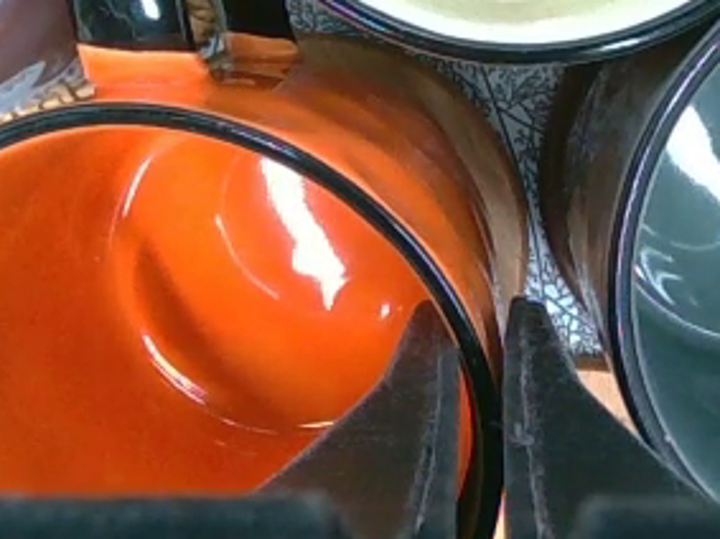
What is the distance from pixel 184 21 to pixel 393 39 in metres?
0.025

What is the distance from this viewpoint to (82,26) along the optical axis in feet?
0.404

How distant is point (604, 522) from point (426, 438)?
6.0 centimetres

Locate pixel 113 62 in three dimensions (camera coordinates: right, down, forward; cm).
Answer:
(-2.9, -2.5, 12.4)

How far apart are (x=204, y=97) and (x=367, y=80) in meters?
0.058

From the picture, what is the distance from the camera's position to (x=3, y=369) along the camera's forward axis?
152mm

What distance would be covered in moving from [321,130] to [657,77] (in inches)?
1.66

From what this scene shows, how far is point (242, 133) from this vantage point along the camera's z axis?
11.1cm

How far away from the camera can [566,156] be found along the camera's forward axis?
196 mm

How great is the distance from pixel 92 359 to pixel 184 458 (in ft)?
0.071

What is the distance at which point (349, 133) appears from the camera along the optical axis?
12.7 centimetres

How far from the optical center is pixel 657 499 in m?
0.080

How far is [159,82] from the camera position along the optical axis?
0.405 ft

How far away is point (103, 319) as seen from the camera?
0.167m

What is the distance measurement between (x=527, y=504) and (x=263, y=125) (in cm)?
5.5

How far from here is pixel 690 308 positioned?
0.667ft

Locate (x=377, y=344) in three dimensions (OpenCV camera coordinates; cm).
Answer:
(0.3, 1.2, 16.9)

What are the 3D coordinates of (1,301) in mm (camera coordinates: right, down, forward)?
(-50, 4, 149)
